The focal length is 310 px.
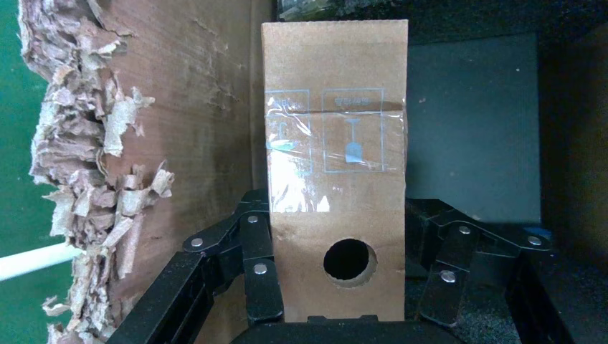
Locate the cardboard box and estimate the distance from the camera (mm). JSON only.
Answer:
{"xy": [335, 172], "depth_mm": 128}

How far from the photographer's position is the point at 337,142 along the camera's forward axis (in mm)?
127

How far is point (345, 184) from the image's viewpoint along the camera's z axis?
0.129 metres
